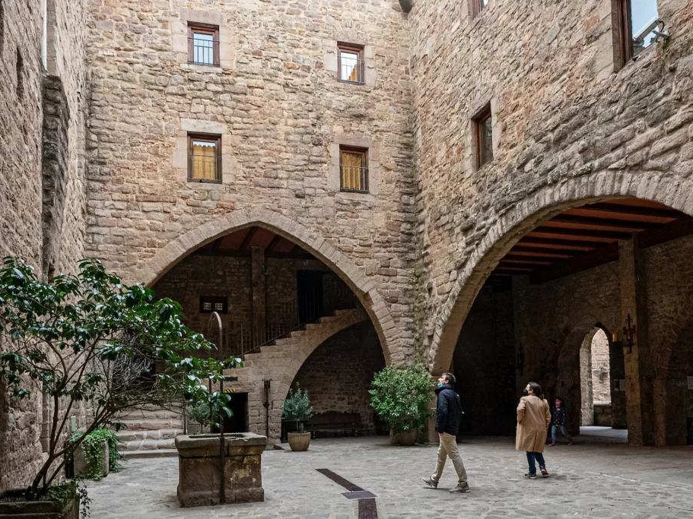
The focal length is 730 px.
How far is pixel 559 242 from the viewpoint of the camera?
12607 mm

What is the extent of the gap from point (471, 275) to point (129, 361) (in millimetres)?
5067

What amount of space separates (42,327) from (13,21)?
8.75 feet

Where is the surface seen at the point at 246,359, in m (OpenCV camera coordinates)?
(-1.93, 1.93, 14.05)

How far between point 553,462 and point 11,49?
7980 millimetres

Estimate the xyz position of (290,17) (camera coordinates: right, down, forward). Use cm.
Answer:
(-98, -423, 1276)

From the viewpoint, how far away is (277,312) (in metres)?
16.4

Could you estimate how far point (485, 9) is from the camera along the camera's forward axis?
10642 mm

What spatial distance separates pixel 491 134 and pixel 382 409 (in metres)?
4.79

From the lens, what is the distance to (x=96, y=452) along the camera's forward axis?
8684mm

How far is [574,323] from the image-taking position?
14241 mm

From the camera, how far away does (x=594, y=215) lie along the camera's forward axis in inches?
415

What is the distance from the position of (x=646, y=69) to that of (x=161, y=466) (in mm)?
7677

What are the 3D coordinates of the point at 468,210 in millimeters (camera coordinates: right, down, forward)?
(1830, -732, 11046)

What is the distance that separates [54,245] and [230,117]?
5.20 m

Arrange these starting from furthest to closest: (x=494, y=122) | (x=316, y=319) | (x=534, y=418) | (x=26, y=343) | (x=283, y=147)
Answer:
(x=316, y=319), (x=283, y=147), (x=494, y=122), (x=534, y=418), (x=26, y=343)

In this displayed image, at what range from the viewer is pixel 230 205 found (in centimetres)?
1210

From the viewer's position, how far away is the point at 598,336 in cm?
2112

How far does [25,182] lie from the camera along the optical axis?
21.7 ft

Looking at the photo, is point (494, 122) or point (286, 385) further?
point (286, 385)

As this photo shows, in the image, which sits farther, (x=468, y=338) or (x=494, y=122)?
(x=468, y=338)

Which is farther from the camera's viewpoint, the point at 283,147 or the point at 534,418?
the point at 283,147

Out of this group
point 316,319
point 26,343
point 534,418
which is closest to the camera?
point 26,343
